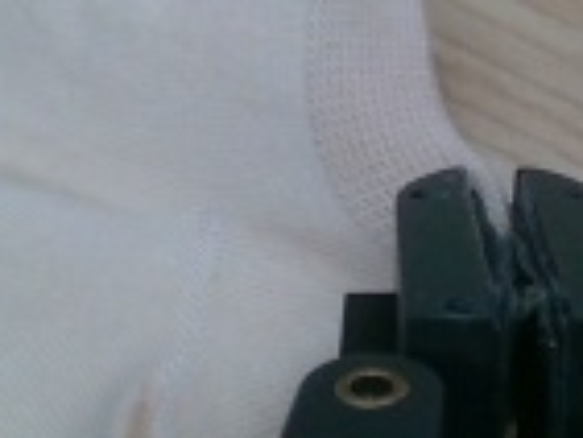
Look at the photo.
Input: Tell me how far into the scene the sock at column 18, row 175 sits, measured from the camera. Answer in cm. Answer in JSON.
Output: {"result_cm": 12.6}
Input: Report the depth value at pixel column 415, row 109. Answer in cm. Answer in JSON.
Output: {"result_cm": 11.0}
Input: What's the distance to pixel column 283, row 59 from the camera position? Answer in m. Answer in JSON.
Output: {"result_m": 0.117}
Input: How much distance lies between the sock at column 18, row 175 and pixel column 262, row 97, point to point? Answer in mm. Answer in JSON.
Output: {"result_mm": 36}
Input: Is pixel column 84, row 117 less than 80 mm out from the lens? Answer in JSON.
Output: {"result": false}
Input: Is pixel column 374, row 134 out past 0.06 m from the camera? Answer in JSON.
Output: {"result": true}
